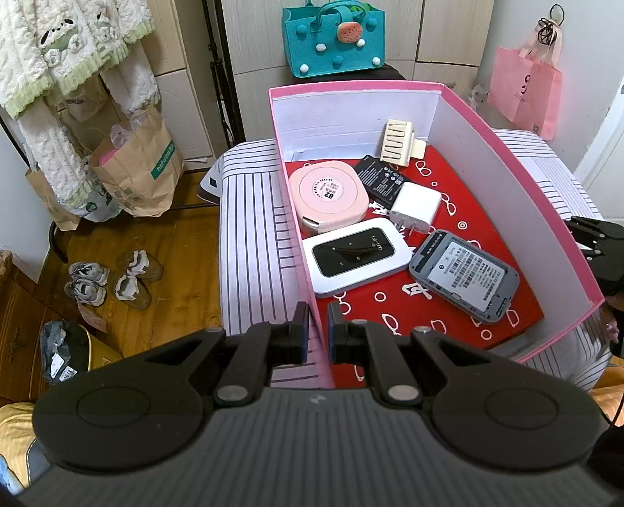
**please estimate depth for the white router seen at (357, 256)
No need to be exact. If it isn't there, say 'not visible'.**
25 centimetres

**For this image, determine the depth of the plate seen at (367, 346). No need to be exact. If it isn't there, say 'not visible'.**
not visible

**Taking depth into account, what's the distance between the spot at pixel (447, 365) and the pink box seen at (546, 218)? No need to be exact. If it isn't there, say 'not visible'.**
20 centimetres

